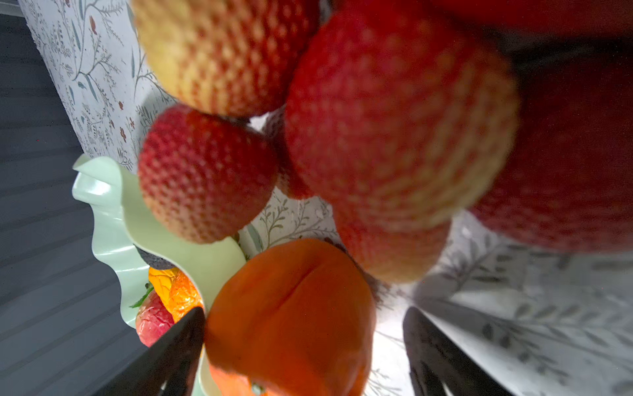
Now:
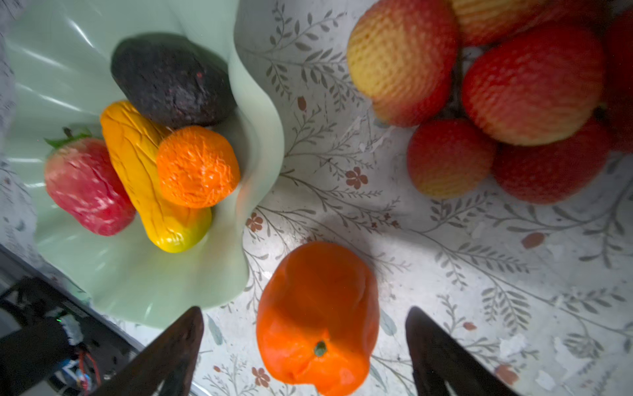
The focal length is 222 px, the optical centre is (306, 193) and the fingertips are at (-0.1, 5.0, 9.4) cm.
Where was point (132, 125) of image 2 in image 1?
[163, 274]
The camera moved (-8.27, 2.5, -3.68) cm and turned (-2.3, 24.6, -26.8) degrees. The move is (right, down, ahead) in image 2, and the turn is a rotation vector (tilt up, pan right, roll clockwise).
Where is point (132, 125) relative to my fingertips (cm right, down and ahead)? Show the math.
In image 1: (163, 274)
Lens distortion: small
Without the rotation = (163, 274) rotated by (2.3, -24.6, 26.8) degrees = (-76, 163)
Shift in x = -76 - 132 = -208 px
Pixels from centre = -76 - 306 = -382 px
Depth = (focal length · move right - pixels from centre · move ahead) / shift = (222 · (-8.27) - (-382) · (-3.68)) / (-208) = (-1835.94 - 1405.76) / (-208) = -3241.7 / (-208) = 15.6 cm
Right of the camera ≈ -12.2 cm
Down from the camera ≈ -4.4 cm
From the fingertips = (right, down, depth) - fingertips = (-12.2, -4.4, 15.6) - (-0.1, 5.0, 9.4) = (-12.1, -9.4, 6.2) cm
Between the fingers? no
